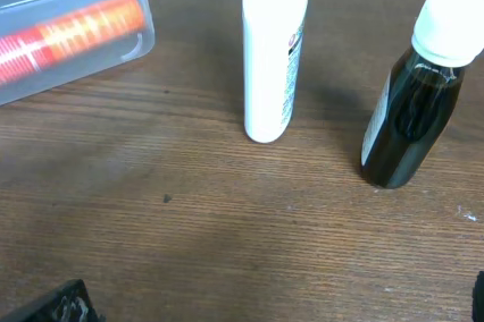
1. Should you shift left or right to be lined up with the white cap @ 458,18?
right
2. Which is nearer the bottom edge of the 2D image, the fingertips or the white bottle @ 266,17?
the fingertips
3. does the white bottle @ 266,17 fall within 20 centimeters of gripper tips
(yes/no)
yes
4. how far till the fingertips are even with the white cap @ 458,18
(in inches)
4 inches
